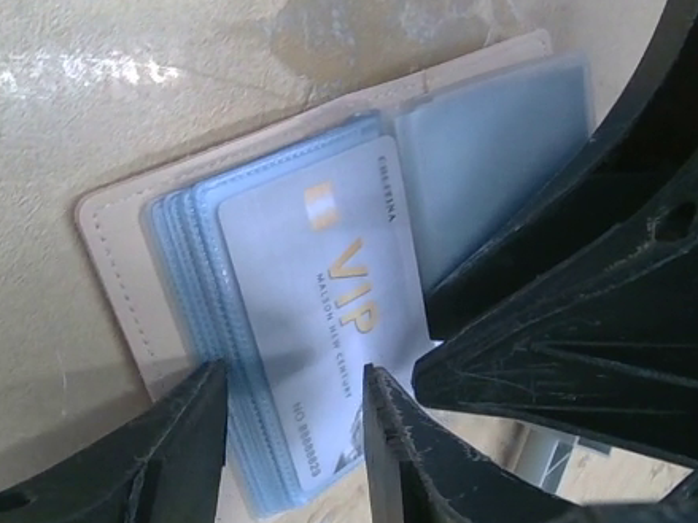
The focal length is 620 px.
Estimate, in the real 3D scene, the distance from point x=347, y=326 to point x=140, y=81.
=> approx. 7.9 centimeters
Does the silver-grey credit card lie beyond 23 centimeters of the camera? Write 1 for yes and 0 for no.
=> 0
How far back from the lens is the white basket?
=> white basket not visible
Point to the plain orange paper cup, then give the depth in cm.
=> not in frame
